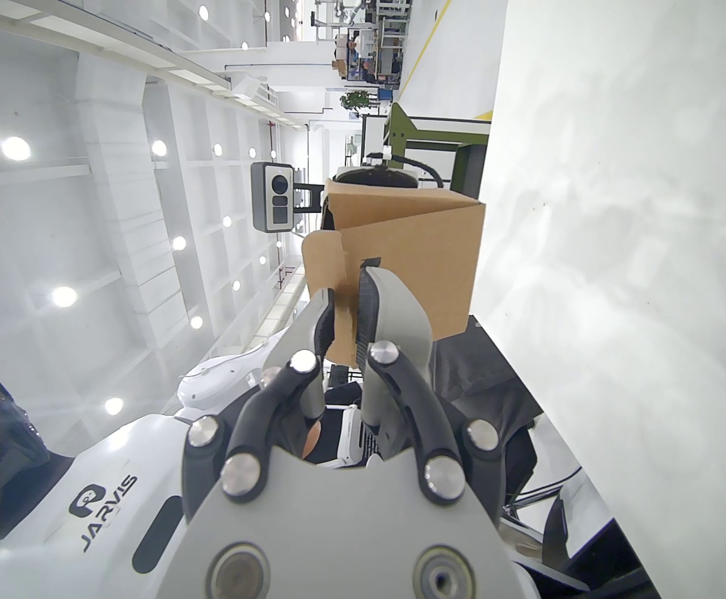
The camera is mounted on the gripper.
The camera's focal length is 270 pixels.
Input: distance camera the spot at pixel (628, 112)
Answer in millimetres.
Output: 225 mm or so.
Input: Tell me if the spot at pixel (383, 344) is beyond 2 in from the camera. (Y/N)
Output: Y.
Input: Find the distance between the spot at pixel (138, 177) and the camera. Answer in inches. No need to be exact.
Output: It's roughly 156 in from the lens.
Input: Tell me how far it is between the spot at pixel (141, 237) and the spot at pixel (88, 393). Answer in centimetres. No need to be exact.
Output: About 235 cm apart.
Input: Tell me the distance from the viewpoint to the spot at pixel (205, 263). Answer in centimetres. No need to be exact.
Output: It's 523 cm away.
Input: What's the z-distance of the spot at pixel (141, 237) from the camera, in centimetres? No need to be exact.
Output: The camera is 408 cm from the spot at pixel (141, 237).
